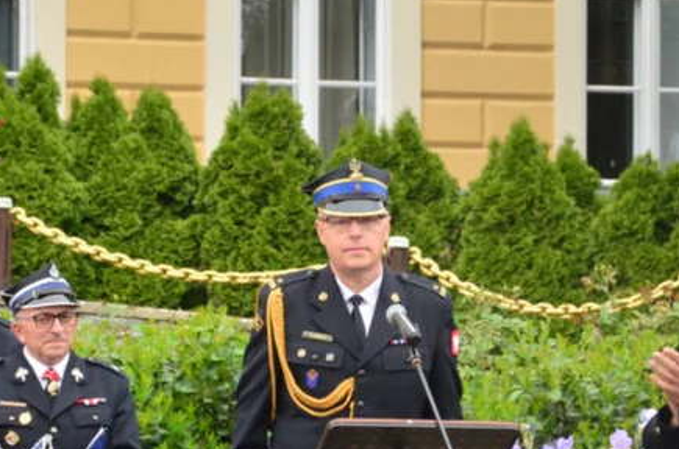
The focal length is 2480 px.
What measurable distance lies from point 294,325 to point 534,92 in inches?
443

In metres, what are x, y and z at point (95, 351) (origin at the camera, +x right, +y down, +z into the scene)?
(-1.15, 0.60, 11.72)

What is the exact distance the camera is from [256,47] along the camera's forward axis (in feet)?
60.3

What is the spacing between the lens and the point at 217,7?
1795cm

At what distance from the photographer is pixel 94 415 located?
27.9 feet

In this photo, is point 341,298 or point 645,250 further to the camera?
point 645,250

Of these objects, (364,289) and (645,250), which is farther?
(645,250)

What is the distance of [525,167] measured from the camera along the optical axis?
17327 mm

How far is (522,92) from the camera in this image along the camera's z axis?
18.5m

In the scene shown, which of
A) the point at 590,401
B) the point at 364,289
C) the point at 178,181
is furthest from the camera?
the point at 178,181

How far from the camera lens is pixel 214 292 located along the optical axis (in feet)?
53.7

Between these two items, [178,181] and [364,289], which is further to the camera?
[178,181]

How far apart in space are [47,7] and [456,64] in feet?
10.1

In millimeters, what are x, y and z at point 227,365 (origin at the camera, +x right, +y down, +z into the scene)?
(-540, 678, 11893)

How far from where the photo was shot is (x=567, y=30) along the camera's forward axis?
61.3 feet

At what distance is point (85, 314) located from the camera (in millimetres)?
13843

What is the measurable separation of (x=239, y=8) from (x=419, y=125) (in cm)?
157

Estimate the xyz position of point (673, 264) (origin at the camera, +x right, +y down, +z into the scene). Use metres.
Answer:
(2.33, 0.28, 17.31)

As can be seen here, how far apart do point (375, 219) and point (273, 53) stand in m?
11.1

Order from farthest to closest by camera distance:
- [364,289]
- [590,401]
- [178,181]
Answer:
1. [178,181]
2. [590,401]
3. [364,289]

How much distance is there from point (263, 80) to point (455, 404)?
10.8 meters

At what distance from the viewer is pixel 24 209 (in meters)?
16.3

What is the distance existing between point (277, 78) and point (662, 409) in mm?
11303
